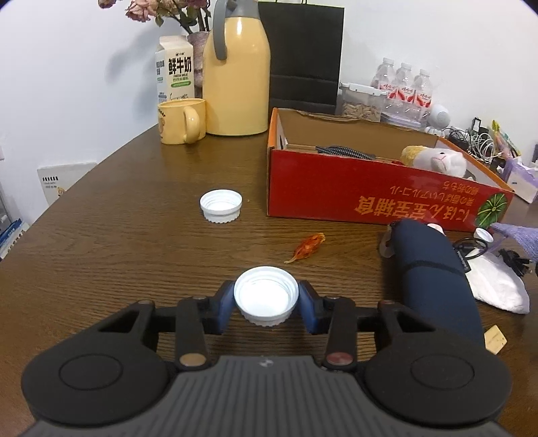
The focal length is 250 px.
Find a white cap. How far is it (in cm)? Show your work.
Position in the image: (266, 296)
Endpoints: (260, 325), (270, 266)
Size in pixels = √((270 − 260)² + (325 − 266)²) = 60 px
Physical size ≈ 3.8 cm
Depth = focal length × physical size / size in pixels = 250 × 3.8 / 60 = 15.8 cm
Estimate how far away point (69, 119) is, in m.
0.673
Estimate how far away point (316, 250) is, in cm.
21.4
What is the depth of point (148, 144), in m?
0.446
